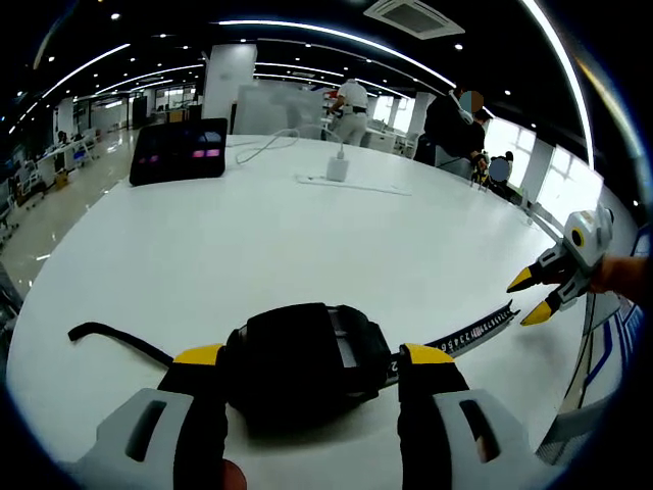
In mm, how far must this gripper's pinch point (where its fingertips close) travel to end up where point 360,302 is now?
96

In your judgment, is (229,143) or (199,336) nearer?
(199,336)

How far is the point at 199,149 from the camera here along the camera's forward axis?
1.209ft

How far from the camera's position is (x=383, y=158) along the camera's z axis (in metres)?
0.882

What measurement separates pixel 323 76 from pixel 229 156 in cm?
614.4

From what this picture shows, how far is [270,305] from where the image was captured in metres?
0.182

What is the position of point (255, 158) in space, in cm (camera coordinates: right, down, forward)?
(-18.0, -24.5, 53.4)

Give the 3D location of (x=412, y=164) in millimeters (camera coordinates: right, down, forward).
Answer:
(455, -418, 954)

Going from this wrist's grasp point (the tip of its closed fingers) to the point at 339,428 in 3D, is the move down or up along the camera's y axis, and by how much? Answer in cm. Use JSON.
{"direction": "down", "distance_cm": 6.2}

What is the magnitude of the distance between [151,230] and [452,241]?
49.8cm

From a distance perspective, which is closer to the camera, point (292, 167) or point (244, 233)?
point (244, 233)

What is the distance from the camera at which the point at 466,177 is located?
1.205 meters

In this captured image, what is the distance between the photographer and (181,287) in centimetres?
17.3

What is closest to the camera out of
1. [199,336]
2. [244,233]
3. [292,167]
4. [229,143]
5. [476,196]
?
[199,336]

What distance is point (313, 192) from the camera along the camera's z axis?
40.2 centimetres

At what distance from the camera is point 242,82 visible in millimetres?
2741

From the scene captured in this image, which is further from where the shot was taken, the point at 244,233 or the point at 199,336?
the point at 244,233

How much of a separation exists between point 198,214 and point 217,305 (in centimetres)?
16.8

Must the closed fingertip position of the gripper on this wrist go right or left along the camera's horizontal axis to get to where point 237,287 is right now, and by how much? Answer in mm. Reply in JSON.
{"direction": "left", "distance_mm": 83}

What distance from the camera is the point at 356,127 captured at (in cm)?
226.7

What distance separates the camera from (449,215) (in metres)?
0.468

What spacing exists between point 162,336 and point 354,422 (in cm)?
16.0

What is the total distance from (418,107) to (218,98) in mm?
4917

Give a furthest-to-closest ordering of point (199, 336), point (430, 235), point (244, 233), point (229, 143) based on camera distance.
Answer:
point (229, 143)
point (430, 235)
point (244, 233)
point (199, 336)

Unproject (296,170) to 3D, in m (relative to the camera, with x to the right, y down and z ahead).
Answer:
(-0.061, -0.186, 0.493)

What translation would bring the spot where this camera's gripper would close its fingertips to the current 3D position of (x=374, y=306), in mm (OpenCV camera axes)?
(49, -1, 88)

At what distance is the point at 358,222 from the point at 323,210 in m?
0.059
